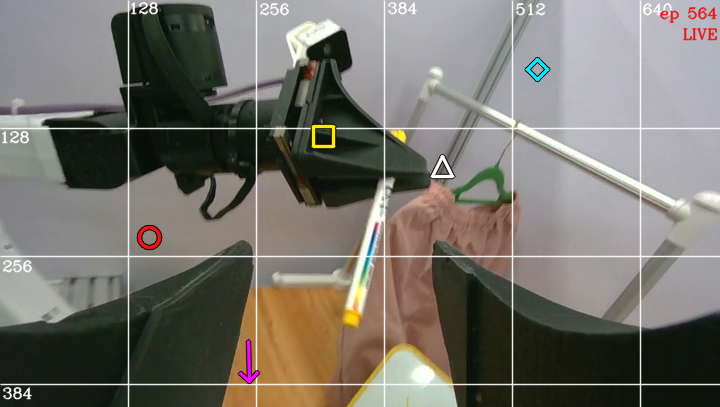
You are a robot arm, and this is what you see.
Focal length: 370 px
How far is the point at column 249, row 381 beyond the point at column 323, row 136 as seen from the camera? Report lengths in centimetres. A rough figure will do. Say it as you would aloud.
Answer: Thirty-nine centimetres.
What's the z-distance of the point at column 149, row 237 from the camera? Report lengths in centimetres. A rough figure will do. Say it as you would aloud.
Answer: Seventy-one centimetres.
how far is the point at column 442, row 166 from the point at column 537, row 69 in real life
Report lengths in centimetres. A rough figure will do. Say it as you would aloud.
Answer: Thirty-two centimetres.
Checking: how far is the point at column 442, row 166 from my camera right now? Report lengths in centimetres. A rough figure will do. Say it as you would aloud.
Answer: Ninety-nine centimetres.
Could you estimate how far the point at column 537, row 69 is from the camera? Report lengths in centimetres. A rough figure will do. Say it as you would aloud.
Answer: Eighty-two centimetres.
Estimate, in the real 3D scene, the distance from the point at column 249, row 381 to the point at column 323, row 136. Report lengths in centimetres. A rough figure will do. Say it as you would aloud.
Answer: Fifty-five centimetres.
